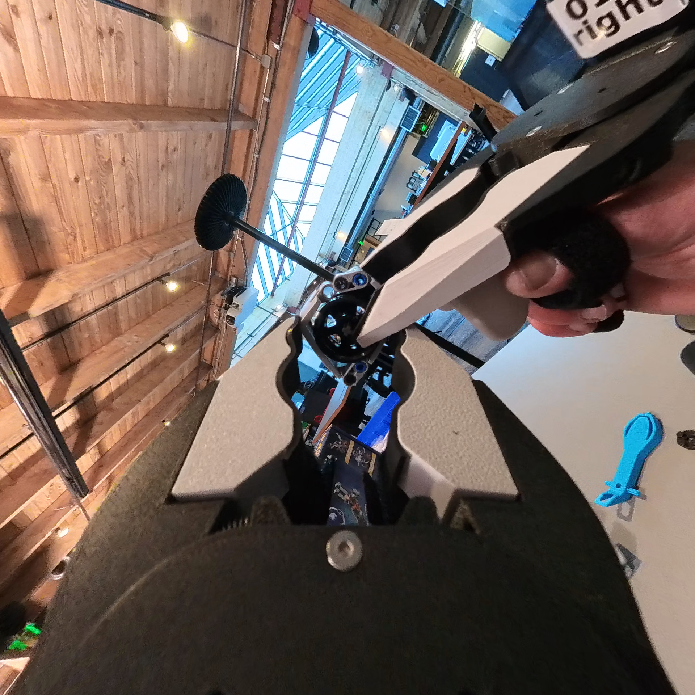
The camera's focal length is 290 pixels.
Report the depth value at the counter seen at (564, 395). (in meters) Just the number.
0.38
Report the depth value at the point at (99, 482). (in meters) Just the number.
4.61
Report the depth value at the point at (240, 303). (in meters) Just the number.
4.71
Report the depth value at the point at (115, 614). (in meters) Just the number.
0.04
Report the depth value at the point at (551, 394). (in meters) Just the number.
0.40
